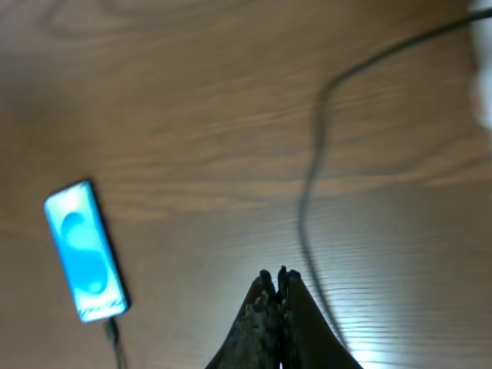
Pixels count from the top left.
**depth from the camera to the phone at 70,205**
About 383 mm.

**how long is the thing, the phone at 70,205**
It's 155 mm long.

